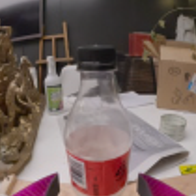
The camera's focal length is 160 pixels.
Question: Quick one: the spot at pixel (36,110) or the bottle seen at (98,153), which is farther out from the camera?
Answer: The spot at pixel (36,110)

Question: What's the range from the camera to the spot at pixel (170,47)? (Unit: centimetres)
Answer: Roughly 64.3cm

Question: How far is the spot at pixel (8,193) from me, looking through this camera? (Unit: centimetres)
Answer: Roughly 23.8cm

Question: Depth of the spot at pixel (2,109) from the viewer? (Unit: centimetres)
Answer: Roughly 43.4cm

